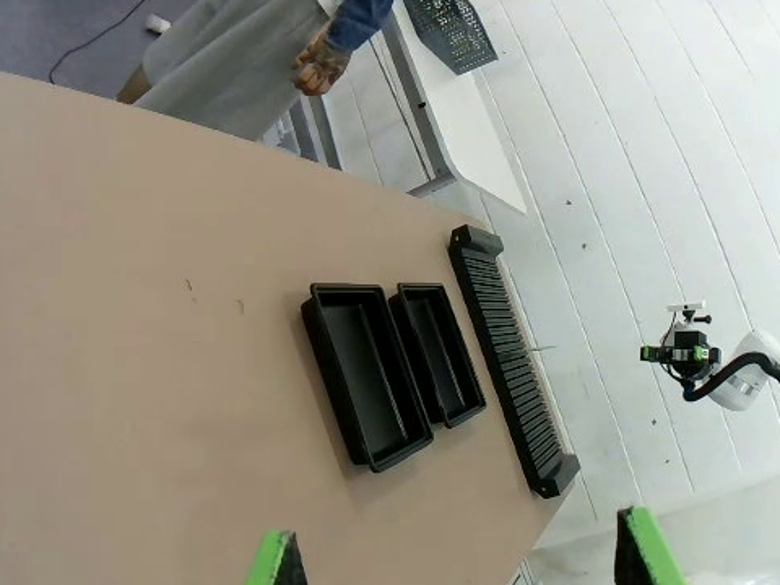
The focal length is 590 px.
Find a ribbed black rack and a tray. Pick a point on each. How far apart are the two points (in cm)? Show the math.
Ribbed black rack: at (548, 468), depth ≈ 99.0 cm
Tray: at (356, 343), depth ≈ 63.0 cm
Difference across the image ≈ 32.9 cm
Depth difference = 99.0 - 63.0 = 36.0 cm
Distance = √(difference across the image² + depth difference²) = √(32.9² + 36.0²) = 48.8 cm
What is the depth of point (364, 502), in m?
0.546
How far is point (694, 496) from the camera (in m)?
2.004
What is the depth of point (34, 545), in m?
0.247
